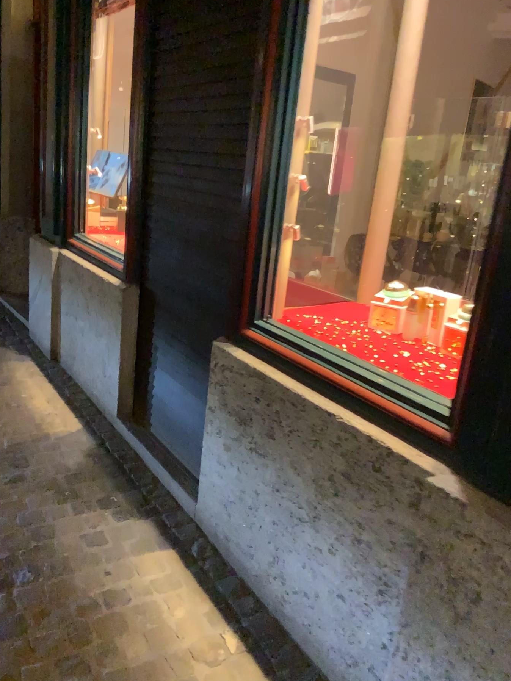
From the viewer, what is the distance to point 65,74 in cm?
355

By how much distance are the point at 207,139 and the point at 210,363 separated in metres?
0.86

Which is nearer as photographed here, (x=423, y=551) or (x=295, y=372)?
(x=423, y=551)

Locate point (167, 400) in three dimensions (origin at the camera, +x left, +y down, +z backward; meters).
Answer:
(0.39, 0.27, -2.67)

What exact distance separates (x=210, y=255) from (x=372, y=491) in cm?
118

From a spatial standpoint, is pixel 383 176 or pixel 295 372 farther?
pixel 383 176

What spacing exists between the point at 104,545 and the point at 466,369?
148 centimetres

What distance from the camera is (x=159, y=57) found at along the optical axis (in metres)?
2.57

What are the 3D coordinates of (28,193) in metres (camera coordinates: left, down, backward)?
(1.57, -1.02, -4.16)

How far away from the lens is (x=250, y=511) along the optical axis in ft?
6.64

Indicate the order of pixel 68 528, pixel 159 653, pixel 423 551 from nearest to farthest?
1. pixel 423 551
2. pixel 159 653
3. pixel 68 528

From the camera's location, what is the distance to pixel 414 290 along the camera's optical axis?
6.70ft

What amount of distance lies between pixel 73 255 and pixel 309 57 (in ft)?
6.40

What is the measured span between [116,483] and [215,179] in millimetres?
1326

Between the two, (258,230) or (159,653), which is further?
(258,230)

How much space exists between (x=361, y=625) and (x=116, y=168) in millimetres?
2897

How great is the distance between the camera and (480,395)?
1255 millimetres

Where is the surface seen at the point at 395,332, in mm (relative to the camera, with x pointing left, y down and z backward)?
(-467, -26, -2024)

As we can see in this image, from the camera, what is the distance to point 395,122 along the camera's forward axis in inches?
89.9

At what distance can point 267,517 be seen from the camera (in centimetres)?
193

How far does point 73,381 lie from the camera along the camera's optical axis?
3.53m

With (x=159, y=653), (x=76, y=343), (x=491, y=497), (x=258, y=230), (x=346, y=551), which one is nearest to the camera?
(x=491, y=497)

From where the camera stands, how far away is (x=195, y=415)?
8.14 ft
